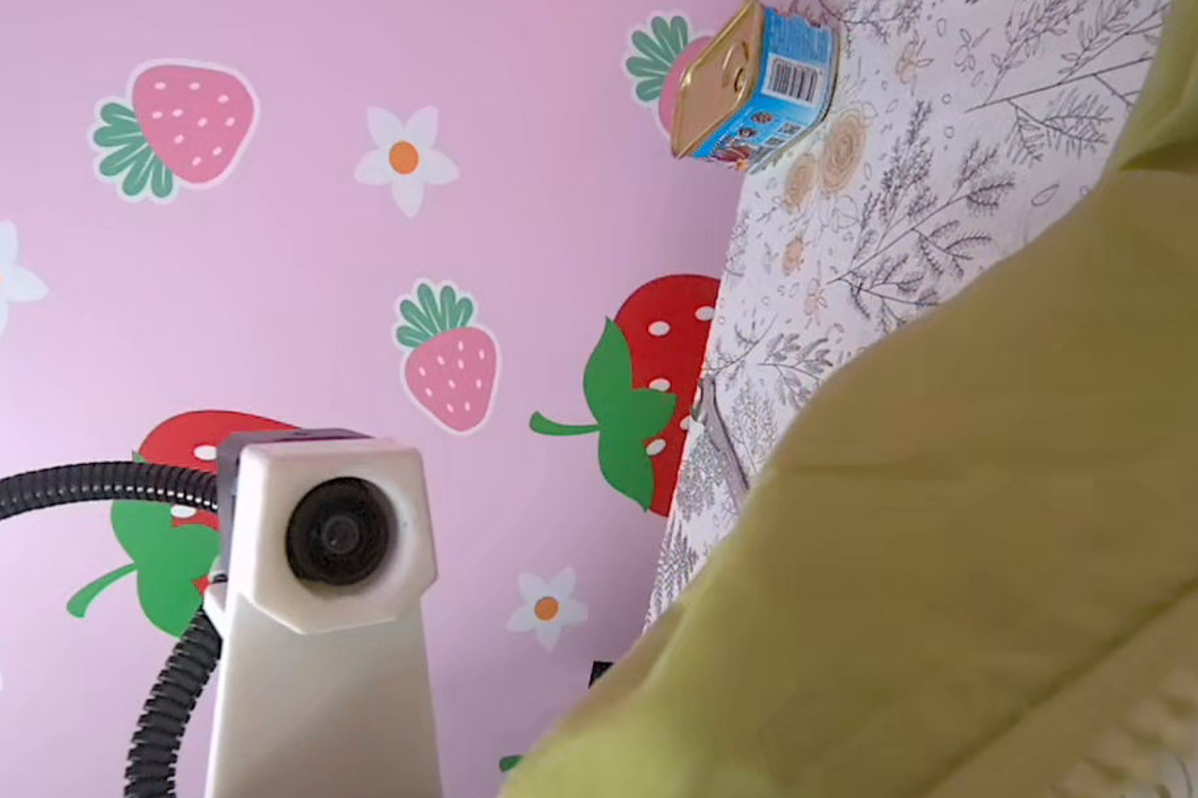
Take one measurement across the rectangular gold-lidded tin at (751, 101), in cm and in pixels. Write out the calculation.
Actual size ≈ 8.3 cm
Endpoints: (739, 168), (770, 9)
Size in pixels = √((770 − 739)² + (168 − 9)²) = 162 px
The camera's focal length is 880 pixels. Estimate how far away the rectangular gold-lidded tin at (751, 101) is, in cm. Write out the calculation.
Distance from the camera = focal length × actual size ÷ size in pixels = 880 × 8.3 ÷ 162 = 45.1 cm
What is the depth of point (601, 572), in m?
0.676
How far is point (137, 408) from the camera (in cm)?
56.8
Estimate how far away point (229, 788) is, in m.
0.145
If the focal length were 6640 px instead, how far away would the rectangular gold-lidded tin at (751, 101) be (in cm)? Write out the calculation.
Distance from the camera = focal length × actual size ÷ size in pixels = 6640 × 8.3 ÷ 162 = 340.2 cm
